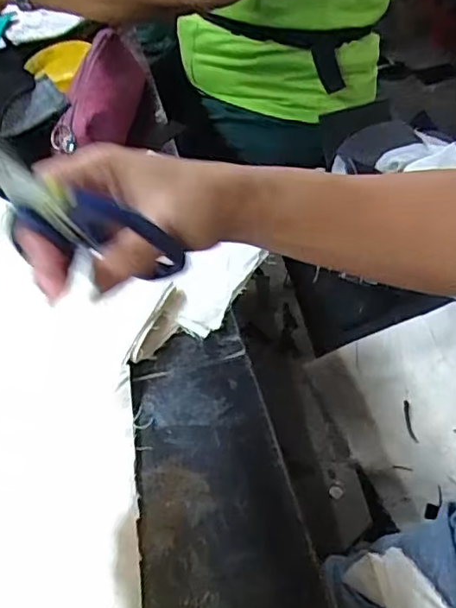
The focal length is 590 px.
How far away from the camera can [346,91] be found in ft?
2.854

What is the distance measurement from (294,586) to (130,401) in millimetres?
165

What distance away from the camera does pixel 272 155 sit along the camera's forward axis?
944 millimetres

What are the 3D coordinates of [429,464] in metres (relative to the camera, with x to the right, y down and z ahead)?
(0.207, 0.165, 0.596)

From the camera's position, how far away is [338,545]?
1067 mm

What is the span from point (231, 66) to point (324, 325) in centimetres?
41.8

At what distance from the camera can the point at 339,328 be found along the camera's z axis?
760 millimetres

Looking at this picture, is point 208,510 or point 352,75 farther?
point 352,75

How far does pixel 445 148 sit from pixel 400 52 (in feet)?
5.468

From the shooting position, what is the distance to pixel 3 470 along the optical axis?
38.3 cm

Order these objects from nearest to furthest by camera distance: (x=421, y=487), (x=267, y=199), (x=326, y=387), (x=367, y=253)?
(x=267, y=199) → (x=367, y=253) → (x=421, y=487) → (x=326, y=387)

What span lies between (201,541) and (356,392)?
13.55 inches

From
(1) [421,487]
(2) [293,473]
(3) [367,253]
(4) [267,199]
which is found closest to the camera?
(4) [267,199]

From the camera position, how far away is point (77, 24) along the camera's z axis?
0.786 metres

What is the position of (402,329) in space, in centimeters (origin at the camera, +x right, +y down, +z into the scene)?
(20.7, 3.0, 69.0)

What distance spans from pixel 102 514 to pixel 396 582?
0.206m

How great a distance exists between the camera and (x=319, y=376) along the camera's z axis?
0.678m

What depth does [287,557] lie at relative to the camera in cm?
34.5

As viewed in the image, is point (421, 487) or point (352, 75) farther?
point (352, 75)

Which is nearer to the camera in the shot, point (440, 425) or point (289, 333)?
point (440, 425)

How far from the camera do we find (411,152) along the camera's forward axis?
2.471 feet

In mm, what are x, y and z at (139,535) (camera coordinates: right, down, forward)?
(-54, 141, 360)

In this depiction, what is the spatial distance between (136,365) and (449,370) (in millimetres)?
388
